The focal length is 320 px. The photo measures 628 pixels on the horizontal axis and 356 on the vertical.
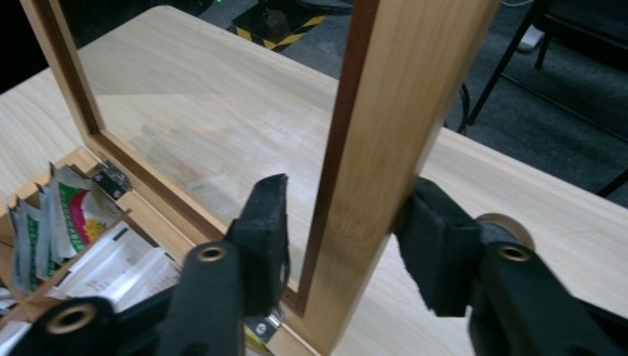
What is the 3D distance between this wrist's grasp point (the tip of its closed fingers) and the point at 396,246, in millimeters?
165

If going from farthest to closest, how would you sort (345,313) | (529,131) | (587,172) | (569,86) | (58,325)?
(569,86) → (529,131) → (587,172) → (345,313) → (58,325)

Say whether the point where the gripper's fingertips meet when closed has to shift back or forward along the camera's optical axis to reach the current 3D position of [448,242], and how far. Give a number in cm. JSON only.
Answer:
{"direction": "back", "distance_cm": 4.1}

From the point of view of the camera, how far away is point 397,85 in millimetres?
59

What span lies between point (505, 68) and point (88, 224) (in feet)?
4.856

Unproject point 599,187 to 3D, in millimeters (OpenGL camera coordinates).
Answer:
(870, -31, -973)

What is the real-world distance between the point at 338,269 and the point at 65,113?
1.360 ft

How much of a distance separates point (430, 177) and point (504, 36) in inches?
56.58

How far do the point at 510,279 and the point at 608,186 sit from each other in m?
1.141

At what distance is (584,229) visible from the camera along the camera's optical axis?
0.255 m

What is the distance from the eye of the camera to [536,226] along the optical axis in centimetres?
25.9

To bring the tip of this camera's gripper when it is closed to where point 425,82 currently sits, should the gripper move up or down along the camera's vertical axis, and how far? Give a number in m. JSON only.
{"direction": "up", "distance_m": 0.023}

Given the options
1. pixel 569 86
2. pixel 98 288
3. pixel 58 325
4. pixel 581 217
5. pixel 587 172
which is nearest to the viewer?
pixel 58 325

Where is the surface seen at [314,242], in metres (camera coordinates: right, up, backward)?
(0.000, -0.021, -0.104)

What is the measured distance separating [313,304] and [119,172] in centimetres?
16.3

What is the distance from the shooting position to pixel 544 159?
1040mm

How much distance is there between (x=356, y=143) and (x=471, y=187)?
249mm

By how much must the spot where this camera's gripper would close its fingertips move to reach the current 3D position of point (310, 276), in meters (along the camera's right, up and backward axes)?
(-0.010, -0.030, -0.006)

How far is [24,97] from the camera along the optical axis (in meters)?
0.390

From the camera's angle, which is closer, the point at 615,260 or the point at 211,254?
the point at 211,254

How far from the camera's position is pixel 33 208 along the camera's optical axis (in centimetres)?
21.9

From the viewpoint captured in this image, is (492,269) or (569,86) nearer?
(492,269)

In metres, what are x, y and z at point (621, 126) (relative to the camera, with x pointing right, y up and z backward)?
(1.042, 0.171, -1.083)

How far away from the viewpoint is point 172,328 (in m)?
0.050

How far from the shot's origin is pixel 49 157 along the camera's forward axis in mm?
333

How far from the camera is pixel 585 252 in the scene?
0.245 meters
